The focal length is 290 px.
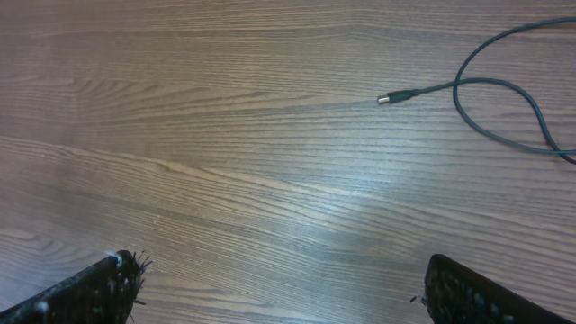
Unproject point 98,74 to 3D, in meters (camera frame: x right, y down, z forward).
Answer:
(-0.328, -0.151, 0.507)

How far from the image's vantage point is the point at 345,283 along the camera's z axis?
0.36 metres

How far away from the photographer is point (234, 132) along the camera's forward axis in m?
0.42

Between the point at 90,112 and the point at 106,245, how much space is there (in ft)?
0.75

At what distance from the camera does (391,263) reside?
346 mm

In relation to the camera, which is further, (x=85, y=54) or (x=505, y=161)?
(x=85, y=54)

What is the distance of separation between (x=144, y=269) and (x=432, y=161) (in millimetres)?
431

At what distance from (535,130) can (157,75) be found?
0.52 meters

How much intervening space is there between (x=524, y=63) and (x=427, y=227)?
0.22 meters

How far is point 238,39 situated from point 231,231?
28.3 centimetres

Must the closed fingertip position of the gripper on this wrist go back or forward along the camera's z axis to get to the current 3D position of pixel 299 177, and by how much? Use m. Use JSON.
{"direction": "forward", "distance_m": 0.294}

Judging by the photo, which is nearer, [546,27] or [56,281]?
[546,27]

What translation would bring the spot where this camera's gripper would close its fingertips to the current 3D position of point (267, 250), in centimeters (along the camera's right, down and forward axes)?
(-2.4, 8.5, 29.4)

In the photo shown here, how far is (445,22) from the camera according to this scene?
36.0 centimetres

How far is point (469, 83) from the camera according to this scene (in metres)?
0.34

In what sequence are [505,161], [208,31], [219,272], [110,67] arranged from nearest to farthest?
1. [505,161]
2. [219,272]
3. [208,31]
4. [110,67]

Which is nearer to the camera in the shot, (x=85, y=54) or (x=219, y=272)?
(x=219, y=272)

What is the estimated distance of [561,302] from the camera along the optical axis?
0.980 feet

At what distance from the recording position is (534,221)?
31.2 cm

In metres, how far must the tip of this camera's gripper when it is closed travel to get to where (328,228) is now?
0.29

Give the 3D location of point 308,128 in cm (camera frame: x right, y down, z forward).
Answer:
(3.0, -4.3, 39.3)

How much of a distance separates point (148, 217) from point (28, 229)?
25.4 cm

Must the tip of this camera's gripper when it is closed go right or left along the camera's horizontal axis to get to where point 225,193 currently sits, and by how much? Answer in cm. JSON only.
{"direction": "left", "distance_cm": 8.5}

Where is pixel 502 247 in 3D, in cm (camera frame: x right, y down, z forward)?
(23.8, 9.5, 31.7)

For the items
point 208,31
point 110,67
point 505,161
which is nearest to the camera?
point 505,161

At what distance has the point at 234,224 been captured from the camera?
406 millimetres

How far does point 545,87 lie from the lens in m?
0.32
